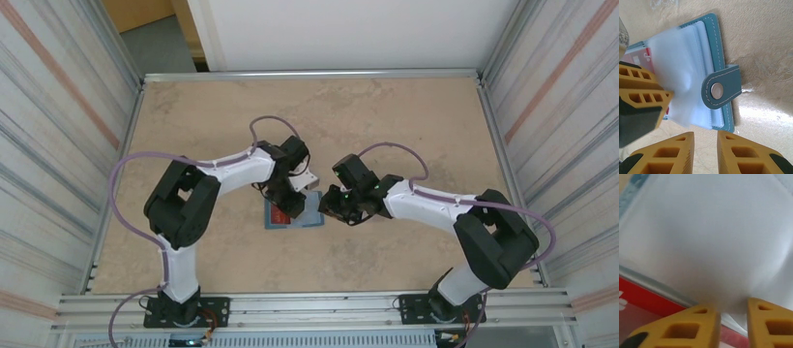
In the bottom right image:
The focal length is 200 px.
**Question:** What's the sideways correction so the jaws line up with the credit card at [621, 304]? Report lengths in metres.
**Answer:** left 0.043 metres

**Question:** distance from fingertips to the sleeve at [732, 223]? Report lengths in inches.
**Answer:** about 1.6 inches

